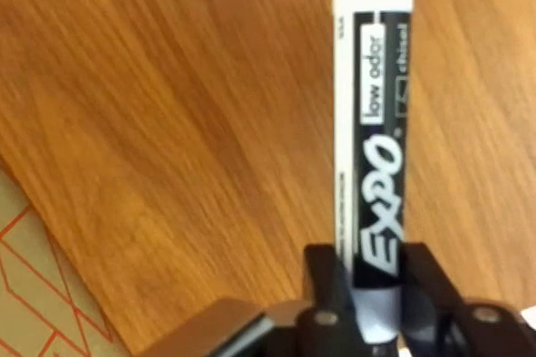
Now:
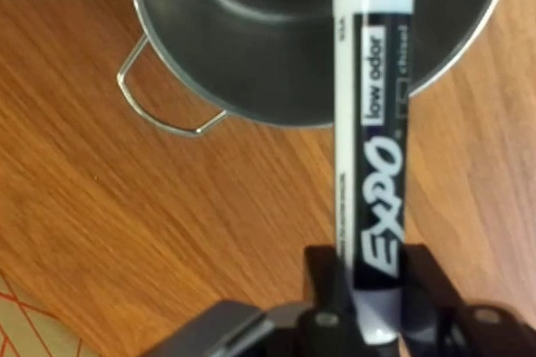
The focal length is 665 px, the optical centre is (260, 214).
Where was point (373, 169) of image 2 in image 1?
moved
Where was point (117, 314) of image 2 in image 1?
[67, 150]
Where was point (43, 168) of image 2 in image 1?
out of view
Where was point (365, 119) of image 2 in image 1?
moved
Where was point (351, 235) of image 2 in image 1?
moved
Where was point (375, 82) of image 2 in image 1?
moved
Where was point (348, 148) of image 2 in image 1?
moved
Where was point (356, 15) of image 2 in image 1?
moved
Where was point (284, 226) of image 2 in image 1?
[276, 5]
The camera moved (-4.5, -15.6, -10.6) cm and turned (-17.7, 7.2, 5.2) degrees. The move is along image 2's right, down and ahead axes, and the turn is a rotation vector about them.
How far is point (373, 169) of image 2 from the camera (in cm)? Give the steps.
In image 1: it moved, so can't triangulate
Estimated depth ≈ 15.8 cm
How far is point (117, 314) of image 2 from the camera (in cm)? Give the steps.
In image 1: (67, 150)
Lens distortion: small
With the camera's turn undone = (67, 150) rotated by (17.7, -7.2, -5.2) degrees = (-64, -55)
Shift in y = -55 − 314 = -369 px
Pixels from centre = -55 − 214 = -269 px
Depth = (focal length × move down − pixels from centre × move ahead) / shift = (665 × (-15.6) − (-269) × (-10.6)) / (-369) = (-10374 − 2851.4) / (-369) = -13225.4 / (-369) = 35.8 cm
